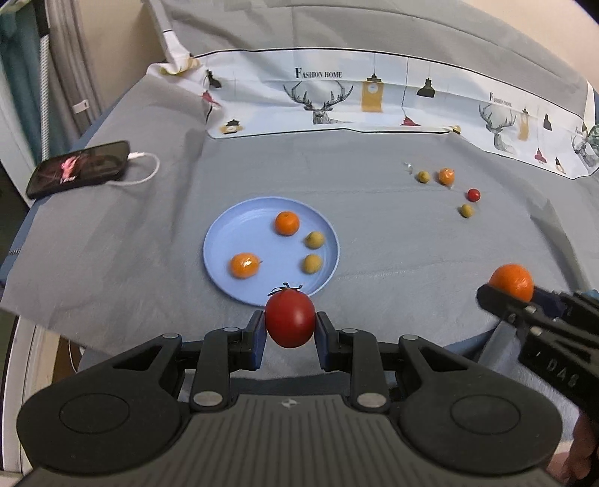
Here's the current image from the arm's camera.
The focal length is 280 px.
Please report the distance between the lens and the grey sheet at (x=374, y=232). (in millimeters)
463 millimetres
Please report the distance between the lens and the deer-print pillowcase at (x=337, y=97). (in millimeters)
678 millimetres
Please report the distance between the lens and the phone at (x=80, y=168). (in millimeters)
277 millimetres
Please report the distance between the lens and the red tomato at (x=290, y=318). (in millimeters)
134 millimetres
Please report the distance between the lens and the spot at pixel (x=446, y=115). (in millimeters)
695 millimetres
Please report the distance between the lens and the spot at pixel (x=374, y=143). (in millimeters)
617 millimetres
